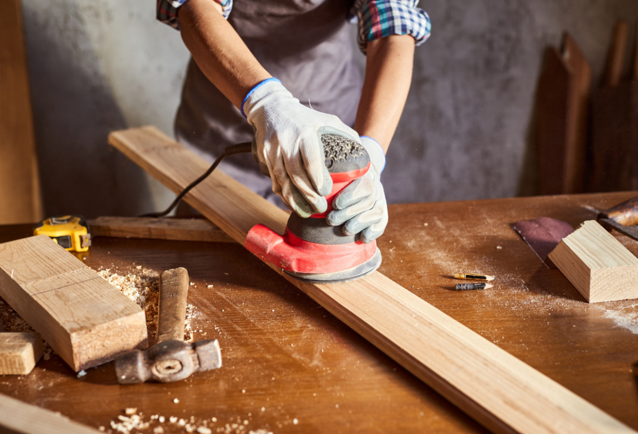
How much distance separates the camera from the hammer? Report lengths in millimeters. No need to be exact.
Around 654 mm
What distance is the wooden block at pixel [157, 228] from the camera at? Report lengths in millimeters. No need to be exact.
Around 971 mm
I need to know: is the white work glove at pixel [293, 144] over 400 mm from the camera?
Yep
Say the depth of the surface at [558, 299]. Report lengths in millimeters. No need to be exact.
Around 785 mm
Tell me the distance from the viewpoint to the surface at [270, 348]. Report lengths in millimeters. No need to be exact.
Around 700 mm
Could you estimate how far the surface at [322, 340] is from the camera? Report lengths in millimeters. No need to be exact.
Around 717 mm
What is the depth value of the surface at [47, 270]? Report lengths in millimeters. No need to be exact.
Around 763 mm
